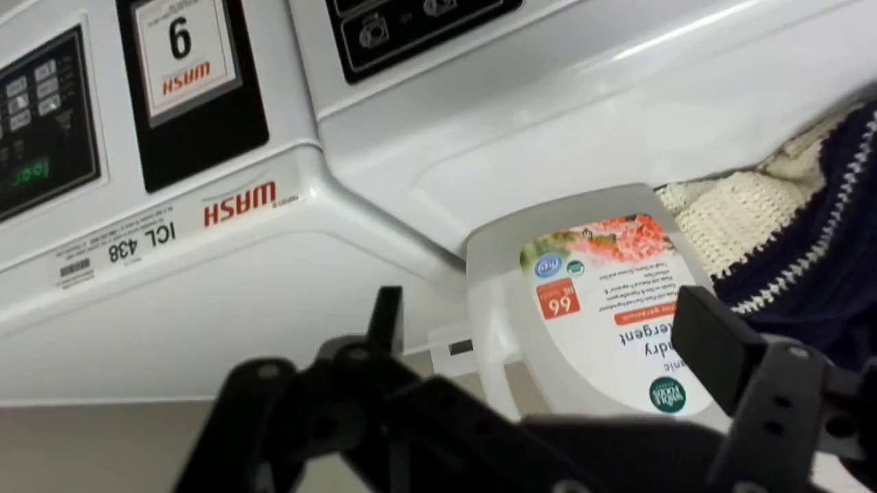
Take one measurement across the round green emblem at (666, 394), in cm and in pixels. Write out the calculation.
True size ≈ 2.3 cm
Opposite edges: (649, 392), (686, 397)
Apparent size = √((686 − 649)² + (397 − 392)²) = 37 px
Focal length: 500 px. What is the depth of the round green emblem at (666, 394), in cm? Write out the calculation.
Depth = focal length × true size ÷ apparent size = 500 × 2.3 ÷ 37 = 31.1 cm
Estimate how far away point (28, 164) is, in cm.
40.0
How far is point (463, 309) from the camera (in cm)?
69.5
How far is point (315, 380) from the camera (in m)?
0.112
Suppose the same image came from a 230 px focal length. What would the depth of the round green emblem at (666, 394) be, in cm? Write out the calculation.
Depth = focal length × true size ÷ apparent size = 230 × 2.3 ÷ 37 = 14.3 cm
